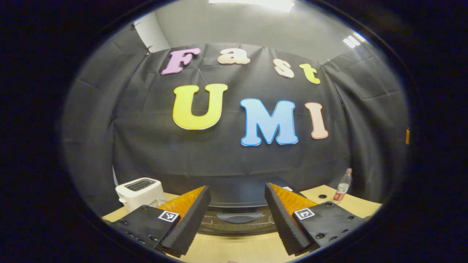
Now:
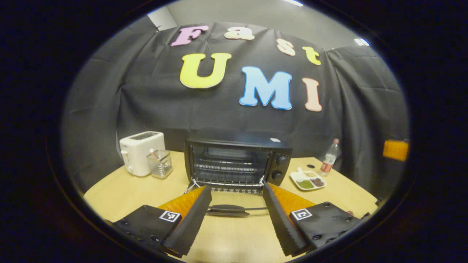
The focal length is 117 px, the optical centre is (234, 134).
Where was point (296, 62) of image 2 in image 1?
[296, 85]
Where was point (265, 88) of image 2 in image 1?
[268, 124]
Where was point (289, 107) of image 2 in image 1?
[295, 141]
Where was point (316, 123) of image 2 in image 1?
[323, 151]
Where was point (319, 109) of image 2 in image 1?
[326, 135]
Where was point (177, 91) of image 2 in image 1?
[172, 131]
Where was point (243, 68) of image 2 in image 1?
[242, 102]
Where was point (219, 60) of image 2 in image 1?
[214, 93]
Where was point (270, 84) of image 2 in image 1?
[273, 117]
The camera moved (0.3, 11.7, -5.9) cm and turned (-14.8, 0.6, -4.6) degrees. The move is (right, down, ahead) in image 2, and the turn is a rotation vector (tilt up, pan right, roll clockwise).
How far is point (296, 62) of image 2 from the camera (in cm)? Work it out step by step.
Match in image 1: (296, 85)
Lens distortion: too large to triangulate
Depth by eye ~ 70.2 cm
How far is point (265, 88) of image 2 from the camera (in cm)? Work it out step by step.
Match in image 1: (268, 124)
Lens distortion: too large to triangulate
Depth by eye ~ 72.1 cm
